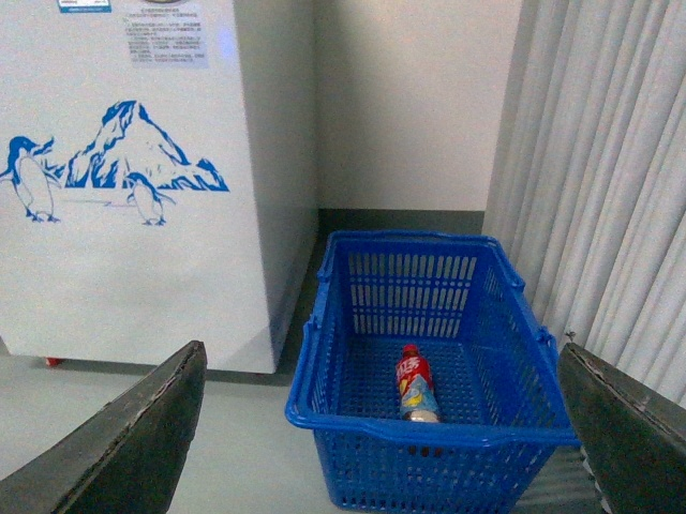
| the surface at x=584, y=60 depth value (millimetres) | 645 |
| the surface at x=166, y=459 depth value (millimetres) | 82 |
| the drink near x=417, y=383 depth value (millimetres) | 735 |
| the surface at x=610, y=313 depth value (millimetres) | 603 |
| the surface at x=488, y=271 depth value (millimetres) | 760 |
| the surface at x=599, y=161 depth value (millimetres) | 614 |
